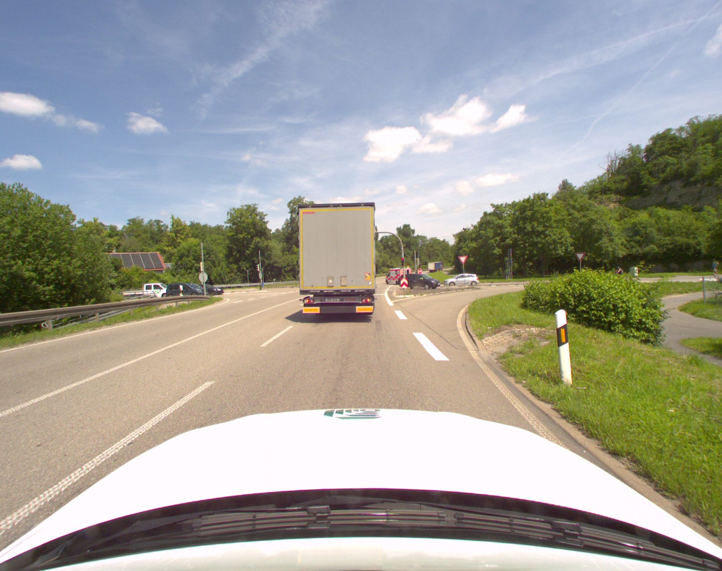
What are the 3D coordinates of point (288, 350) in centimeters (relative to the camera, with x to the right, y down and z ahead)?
(-155, 137, 734)

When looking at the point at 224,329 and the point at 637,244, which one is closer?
the point at 224,329

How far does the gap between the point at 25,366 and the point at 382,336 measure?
7227 mm

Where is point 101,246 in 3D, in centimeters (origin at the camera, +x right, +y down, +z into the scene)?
(-1616, -239, 2089)

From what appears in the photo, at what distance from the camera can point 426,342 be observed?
8100 mm

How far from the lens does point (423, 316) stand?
1308cm

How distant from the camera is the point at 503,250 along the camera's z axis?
188 feet

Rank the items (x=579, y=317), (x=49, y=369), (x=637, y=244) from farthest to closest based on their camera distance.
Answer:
(x=637, y=244) → (x=579, y=317) → (x=49, y=369)

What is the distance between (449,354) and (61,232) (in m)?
25.5

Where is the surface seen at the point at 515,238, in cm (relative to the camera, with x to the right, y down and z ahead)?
(2383, -721, 5435)

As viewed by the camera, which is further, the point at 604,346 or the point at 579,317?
the point at 579,317

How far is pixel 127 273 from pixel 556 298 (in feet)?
201

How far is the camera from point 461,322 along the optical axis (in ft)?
37.2

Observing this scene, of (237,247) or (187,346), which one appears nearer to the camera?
(187,346)

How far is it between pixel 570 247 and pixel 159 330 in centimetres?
5469

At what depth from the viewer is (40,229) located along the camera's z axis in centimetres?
1927

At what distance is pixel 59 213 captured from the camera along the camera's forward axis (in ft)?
62.5

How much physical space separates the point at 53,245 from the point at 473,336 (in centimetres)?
2377

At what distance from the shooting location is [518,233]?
55075 millimetres

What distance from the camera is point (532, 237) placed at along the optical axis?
52.5 m

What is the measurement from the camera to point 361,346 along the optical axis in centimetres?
757

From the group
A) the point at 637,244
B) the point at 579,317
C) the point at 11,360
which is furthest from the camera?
the point at 637,244

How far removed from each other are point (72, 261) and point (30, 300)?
8.85 ft
